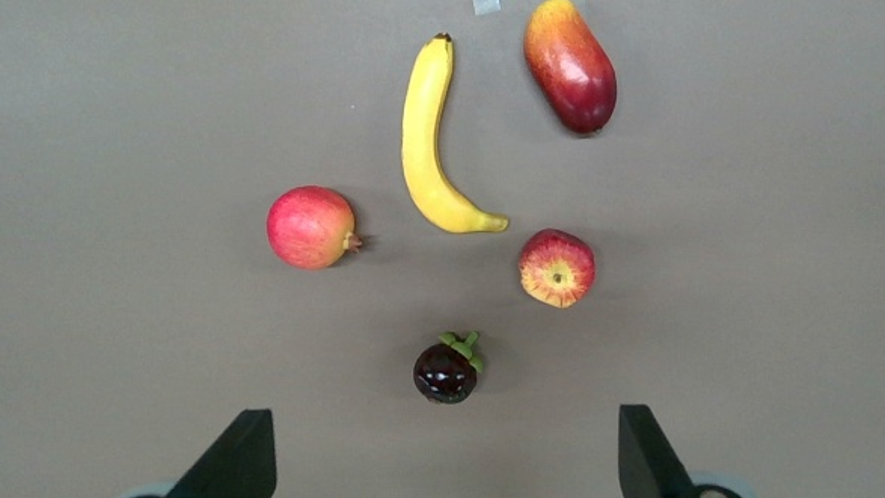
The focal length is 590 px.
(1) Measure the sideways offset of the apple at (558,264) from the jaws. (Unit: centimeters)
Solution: 7.2 cm right.
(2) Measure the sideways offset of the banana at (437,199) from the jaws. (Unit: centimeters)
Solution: 3.5 cm left.
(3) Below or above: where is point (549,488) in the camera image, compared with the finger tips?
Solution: Below.
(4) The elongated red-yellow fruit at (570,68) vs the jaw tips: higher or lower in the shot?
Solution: Higher.
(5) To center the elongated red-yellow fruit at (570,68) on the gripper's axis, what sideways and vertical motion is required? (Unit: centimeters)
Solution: 8.0 cm right; 14.3 cm up.
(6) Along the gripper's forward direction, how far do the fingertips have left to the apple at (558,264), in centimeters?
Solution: Approx. 35.0 cm.
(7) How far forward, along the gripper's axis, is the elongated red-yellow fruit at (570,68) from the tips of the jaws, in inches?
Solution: Approx. 13.4 in.
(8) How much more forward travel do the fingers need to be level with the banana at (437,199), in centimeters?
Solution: Approx. 37.6 cm.
